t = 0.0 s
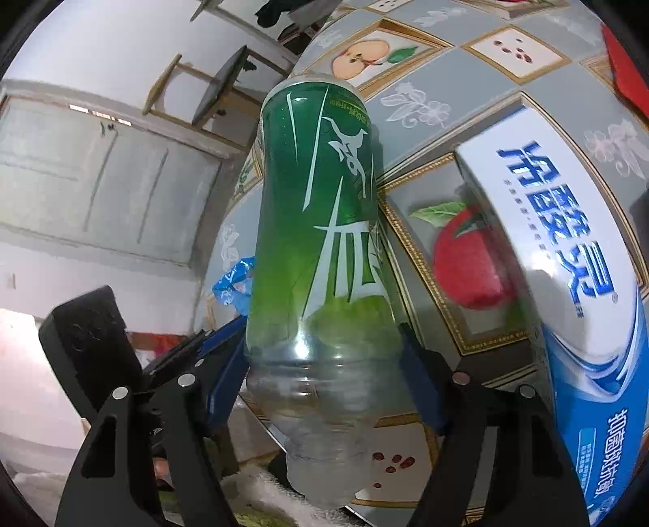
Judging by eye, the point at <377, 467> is 4.3 inches from the camera.
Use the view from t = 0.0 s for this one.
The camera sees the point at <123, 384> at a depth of 4.8 inches.
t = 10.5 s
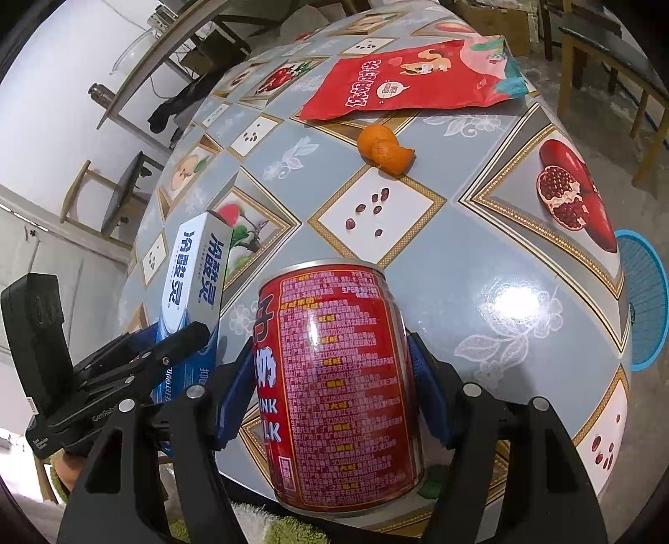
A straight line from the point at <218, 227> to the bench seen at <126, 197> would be 45.1 inches long.
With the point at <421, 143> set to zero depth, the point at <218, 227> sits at 1.5 inches.
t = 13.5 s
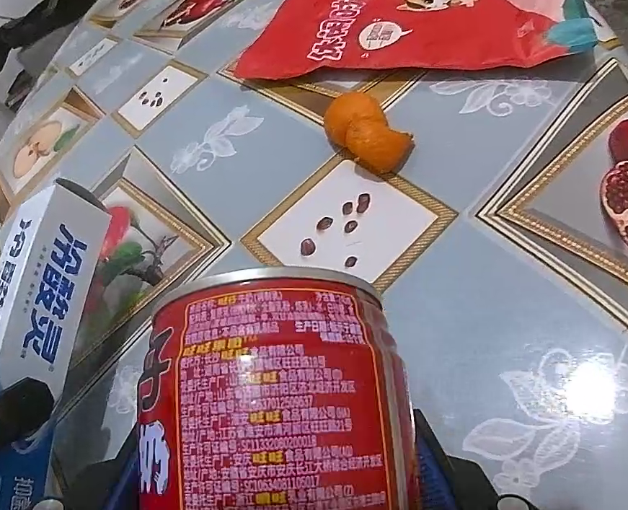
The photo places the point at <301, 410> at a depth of 2.9 inches.
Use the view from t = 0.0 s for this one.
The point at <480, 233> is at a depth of 4.0 inches.
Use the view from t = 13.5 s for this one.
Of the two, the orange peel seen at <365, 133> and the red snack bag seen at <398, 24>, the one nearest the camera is the orange peel.
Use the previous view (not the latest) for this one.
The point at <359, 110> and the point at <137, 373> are 10.3 inches apart.
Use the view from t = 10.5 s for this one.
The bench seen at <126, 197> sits 34.3 inches from the camera.
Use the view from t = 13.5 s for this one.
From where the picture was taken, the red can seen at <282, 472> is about 2.7 inches away.
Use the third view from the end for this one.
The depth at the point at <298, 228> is 3.7 inches.
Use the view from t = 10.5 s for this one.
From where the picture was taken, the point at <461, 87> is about 5.8 inches away.
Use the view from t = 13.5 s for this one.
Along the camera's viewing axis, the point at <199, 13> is 14.2 inches out.
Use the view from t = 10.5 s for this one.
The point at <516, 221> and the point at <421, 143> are 3.4 inches apart.
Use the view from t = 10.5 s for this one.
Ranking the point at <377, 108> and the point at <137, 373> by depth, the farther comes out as the point at <377, 108>.
